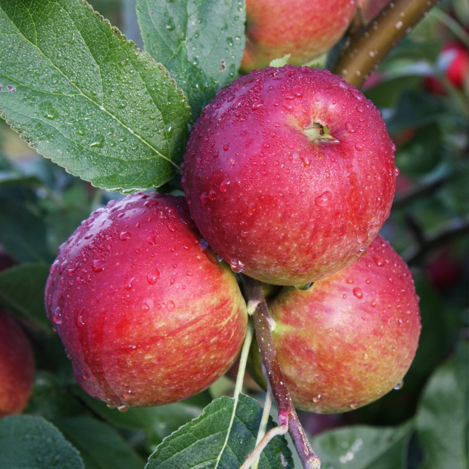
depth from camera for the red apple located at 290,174 27.2 centimetres
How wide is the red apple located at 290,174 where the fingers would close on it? 7.3 centimetres
